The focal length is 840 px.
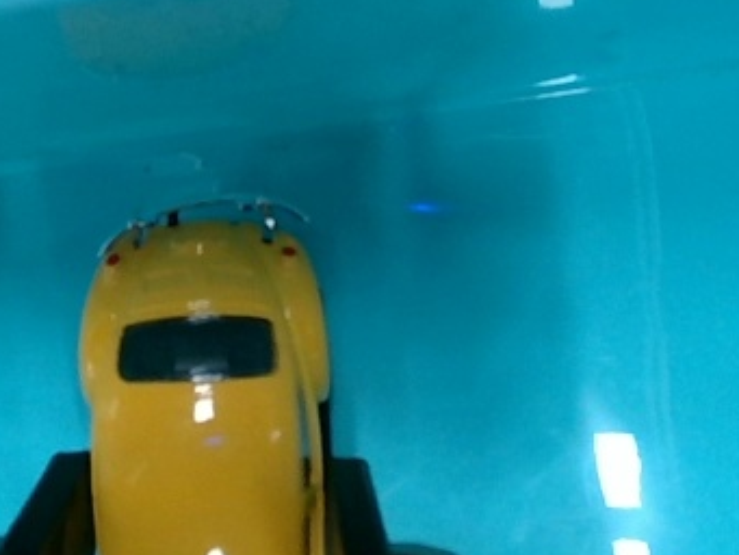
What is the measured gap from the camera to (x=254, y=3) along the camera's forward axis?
85 mm

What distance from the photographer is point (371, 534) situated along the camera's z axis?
0.134m

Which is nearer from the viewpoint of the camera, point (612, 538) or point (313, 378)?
point (313, 378)

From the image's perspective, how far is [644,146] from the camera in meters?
0.164

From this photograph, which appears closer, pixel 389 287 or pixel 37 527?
pixel 37 527

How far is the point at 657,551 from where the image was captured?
0.175 m

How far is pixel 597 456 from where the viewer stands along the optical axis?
0.569 ft

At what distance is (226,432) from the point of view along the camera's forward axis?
14.2 centimetres

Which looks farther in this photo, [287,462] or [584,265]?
[584,265]

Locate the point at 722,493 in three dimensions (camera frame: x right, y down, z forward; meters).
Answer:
(0.066, 0.040, 0.172)

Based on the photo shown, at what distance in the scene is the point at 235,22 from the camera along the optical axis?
92mm

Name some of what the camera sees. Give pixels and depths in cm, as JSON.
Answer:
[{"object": "yellow beetle car", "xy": [206, 510], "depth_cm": 14.1}]

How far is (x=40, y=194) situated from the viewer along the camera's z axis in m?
0.177

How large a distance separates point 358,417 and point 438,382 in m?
0.018

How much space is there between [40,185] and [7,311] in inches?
1.16

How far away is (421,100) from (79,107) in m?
0.067

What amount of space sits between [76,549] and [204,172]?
77 mm

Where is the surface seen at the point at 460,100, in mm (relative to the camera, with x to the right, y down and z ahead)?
(18, -35, 165)
